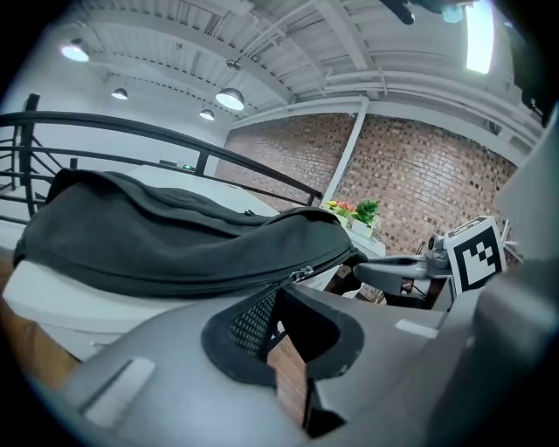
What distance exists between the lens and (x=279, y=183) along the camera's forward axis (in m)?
2.559

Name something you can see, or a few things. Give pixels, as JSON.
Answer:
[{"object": "bag", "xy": [174, 235]}]

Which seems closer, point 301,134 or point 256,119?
point 301,134

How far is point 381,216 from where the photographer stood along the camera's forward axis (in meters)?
1.321

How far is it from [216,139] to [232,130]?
82.5cm

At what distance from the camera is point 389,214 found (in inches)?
49.54

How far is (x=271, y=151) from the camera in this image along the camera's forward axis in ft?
9.407

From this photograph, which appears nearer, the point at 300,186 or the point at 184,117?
the point at 300,186

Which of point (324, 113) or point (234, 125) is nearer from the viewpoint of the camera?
point (324, 113)

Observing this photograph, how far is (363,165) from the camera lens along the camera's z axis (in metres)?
1.480

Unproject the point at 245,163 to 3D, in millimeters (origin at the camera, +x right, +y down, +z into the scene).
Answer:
(-276, -471, 1007)

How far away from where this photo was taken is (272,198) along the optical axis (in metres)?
2.690

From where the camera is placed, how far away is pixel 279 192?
254.0 centimetres

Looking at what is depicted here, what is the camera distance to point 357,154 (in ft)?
5.037

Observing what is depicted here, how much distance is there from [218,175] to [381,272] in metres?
6.289

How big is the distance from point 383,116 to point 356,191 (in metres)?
1.183

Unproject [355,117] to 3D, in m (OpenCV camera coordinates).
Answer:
(1.159, -1.584, 1.530)

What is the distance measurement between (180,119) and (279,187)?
16.777 ft
